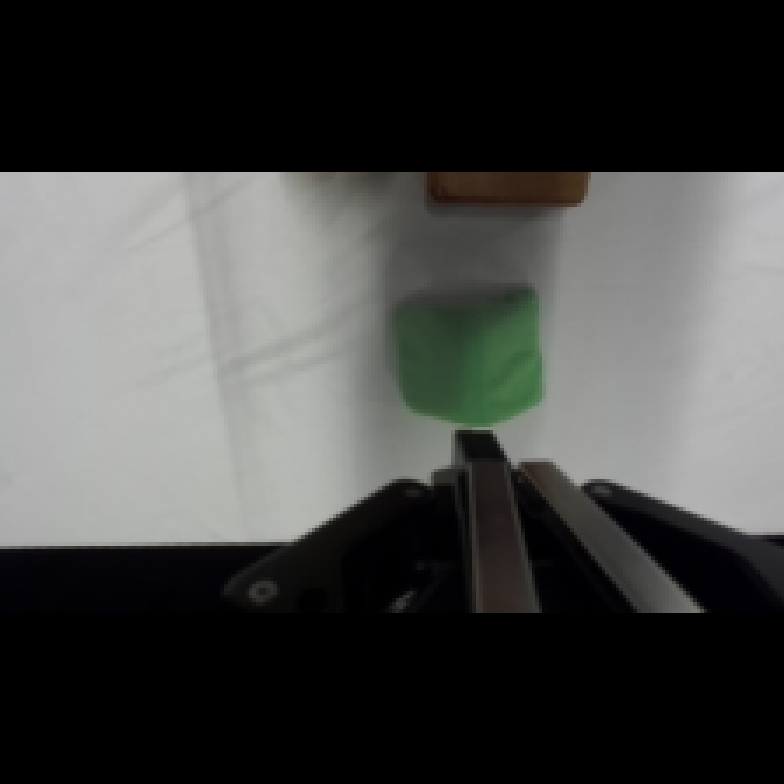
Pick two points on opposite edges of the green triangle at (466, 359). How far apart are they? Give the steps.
True span ≈ 9.7 cm
Edge pixels: (398, 367), (540, 352)
Span in the image = √((540 - 398)² + (367 - 352)²) = 143 px
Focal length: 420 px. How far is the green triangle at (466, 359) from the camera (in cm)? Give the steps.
Depth = focal length · true span / span in the image = 420 · 9.7 / 143 = 28.5 cm
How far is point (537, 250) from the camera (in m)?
0.279
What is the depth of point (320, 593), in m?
0.080
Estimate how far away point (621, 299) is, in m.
0.289
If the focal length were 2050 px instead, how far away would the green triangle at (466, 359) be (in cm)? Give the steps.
Depth = focal length · true span / span in the image = 2050 · 9.7 / 143 = 139.1 cm
